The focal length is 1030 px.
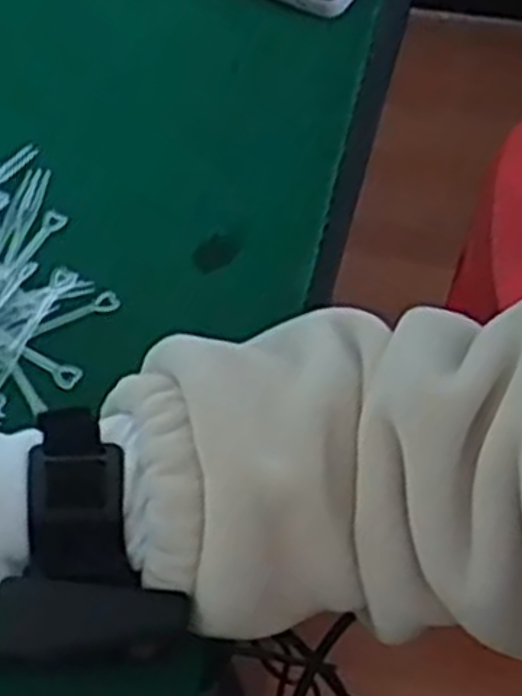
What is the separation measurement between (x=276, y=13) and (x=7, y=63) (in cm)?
18.2

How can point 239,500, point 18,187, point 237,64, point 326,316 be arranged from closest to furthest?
point 239,500 → point 326,316 → point 18,187 → point 237,64

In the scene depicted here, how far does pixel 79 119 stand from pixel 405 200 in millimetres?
835

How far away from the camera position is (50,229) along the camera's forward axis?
53.6 centimetres

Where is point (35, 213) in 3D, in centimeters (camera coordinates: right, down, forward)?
(-11.5, -6.7, 54.2)

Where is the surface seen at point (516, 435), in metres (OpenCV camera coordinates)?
(0.084, 0.029, 0.337)

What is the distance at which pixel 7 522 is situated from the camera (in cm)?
37.8

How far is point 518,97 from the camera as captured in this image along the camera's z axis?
154.7cm

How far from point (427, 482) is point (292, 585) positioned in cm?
7.3

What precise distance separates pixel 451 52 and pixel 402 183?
0.233m

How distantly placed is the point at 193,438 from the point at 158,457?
15mm

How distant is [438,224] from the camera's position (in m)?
1.470

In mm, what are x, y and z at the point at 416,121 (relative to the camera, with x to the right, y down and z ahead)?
(220, -316, 1495)

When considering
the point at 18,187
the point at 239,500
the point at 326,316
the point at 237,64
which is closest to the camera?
the point at 239,500

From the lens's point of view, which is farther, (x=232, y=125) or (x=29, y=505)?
(x=232, y=125)

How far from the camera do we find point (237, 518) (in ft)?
1.218

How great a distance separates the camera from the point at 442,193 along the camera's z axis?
1478 millimetres

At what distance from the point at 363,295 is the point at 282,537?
100.7 centimetres

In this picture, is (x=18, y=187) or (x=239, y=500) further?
(x=18, y=187)

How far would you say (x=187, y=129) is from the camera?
68.0cm

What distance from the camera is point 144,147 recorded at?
69.8 centimetres

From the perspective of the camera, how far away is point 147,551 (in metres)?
0.383
